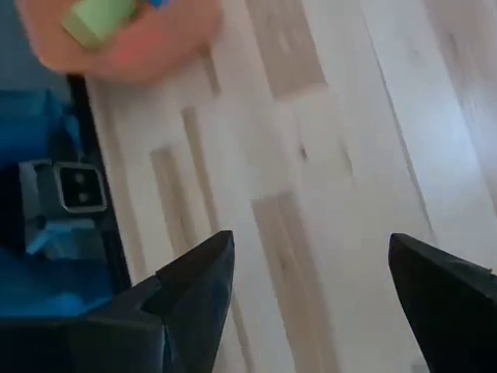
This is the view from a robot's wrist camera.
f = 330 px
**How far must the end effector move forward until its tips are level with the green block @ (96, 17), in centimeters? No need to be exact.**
Roughly 22 cm ahead of the tips.

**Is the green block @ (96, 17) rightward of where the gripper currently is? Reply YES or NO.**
NO.

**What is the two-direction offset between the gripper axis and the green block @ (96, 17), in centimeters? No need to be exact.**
It's 17 cm to the left and 9 cm up in the gripper's frame.

